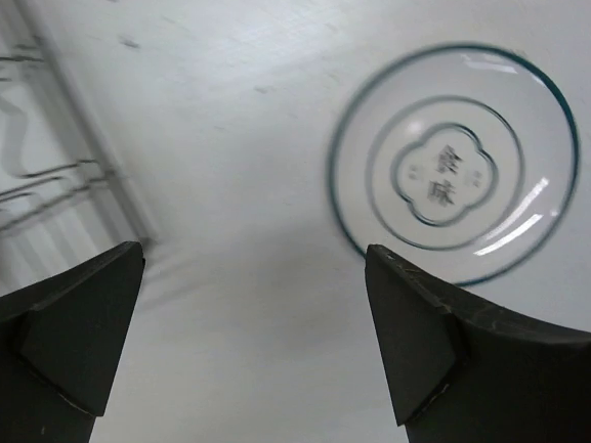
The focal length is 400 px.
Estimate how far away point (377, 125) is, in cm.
30.4
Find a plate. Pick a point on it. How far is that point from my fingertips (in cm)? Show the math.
Where the fingertips would meet: pixel (251, 252), depth ~ 14.9 cm
Plate: pixel (454, 158), depth ~ 30.6 cm
Forward = object depth - fingertip depth = 30.6 - 14.9 = 15.7 cm
Right of the fingertips ~ 15.0 cm
Down from the fingertips ~ -5.5 cm
Straight-line distance = sqrt(forward**2 + right**2 + down**2) = sqrt(15.7**2 + 15.0**2 + (-5.5)**2) = 22.4 cm
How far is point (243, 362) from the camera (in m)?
0.356
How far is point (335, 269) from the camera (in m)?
0.332
